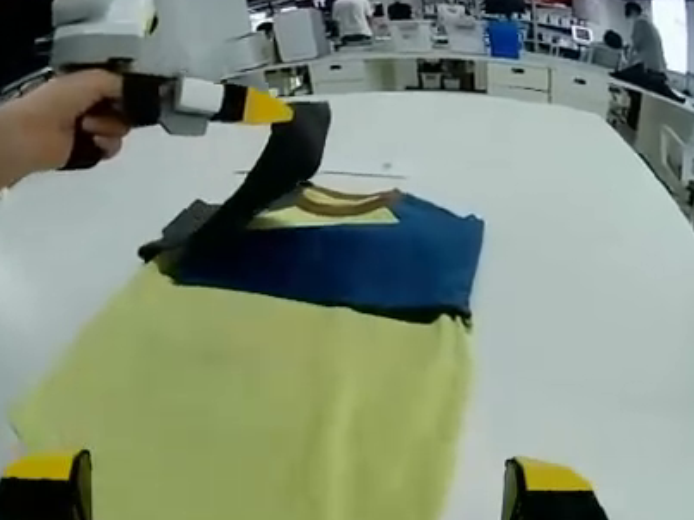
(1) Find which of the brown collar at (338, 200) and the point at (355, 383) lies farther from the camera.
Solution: The brown collar at (338, 200)
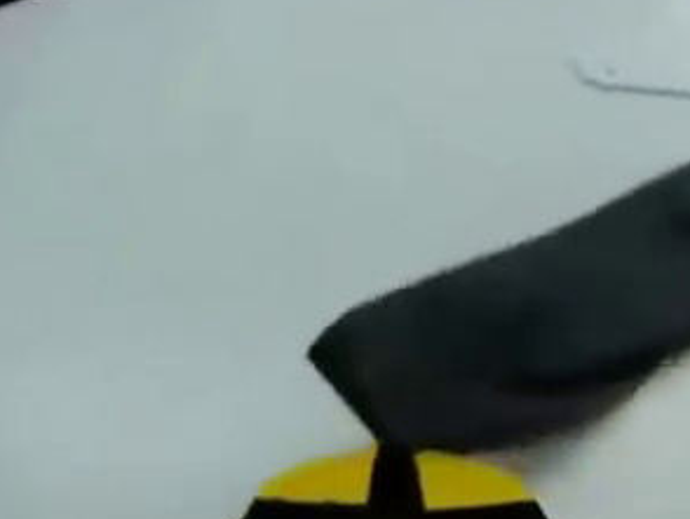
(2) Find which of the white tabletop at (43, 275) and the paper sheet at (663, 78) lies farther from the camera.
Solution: The paper sheet
